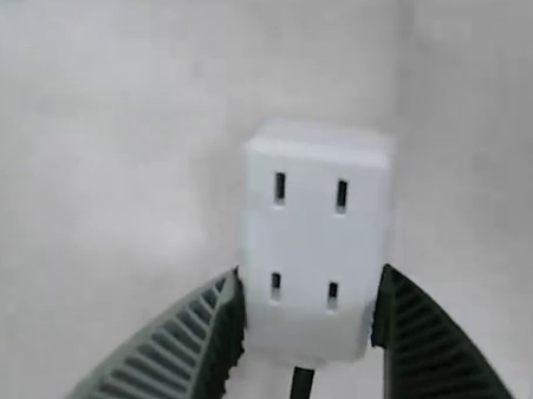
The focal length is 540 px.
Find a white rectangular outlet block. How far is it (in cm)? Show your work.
Position in the image: (319, 214)
Edge pixels: (241, 239), (386, 251)
Span in pixels = √((386 - 241)² + (251 - 239)²) = 145 px
Physical span ≈ 2.9 cm
Distance = focal length · physical span / span in pixels = 540 · 2.9 / 145 = 10.8 cm
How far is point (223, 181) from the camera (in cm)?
11.3
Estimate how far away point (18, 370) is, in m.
0.134
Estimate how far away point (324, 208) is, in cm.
10.4
